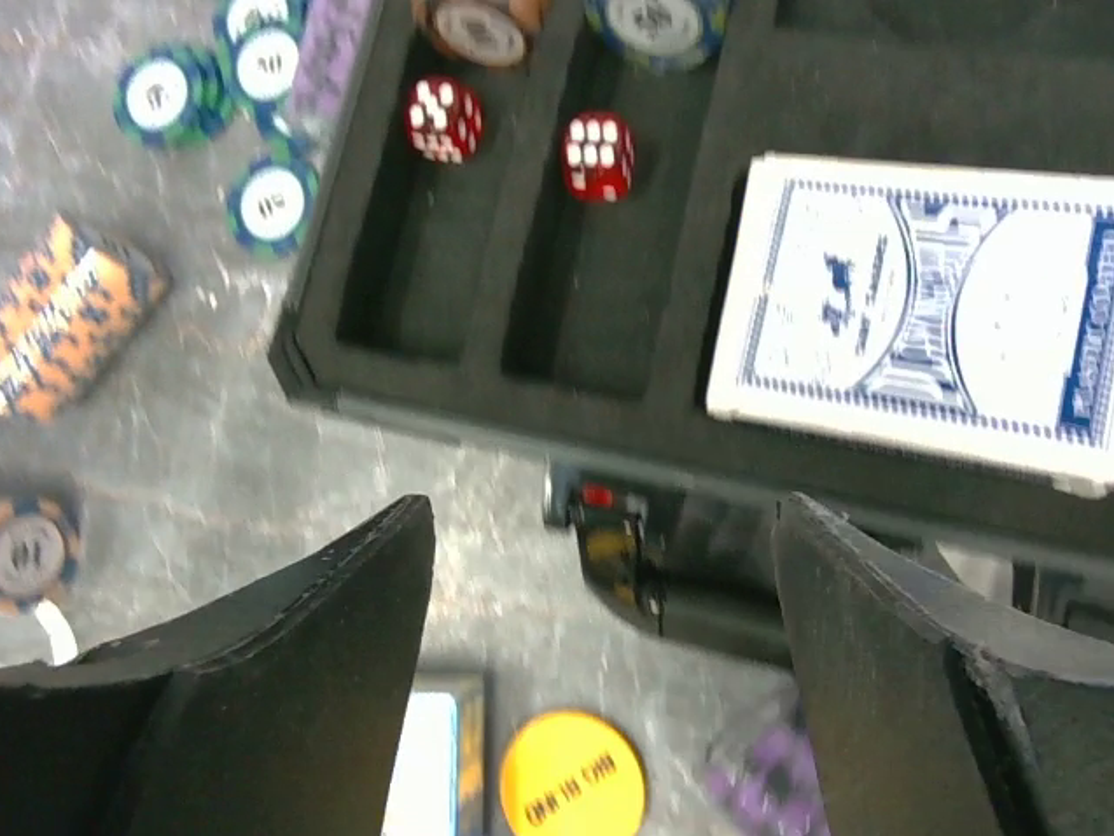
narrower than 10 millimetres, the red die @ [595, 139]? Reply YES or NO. NO.
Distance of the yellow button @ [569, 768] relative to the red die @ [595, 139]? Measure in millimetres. 193 millimetres.
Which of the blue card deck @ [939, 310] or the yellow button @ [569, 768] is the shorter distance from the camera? The blue card deck.
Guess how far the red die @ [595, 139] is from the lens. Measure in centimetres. 21.1 centimetres.
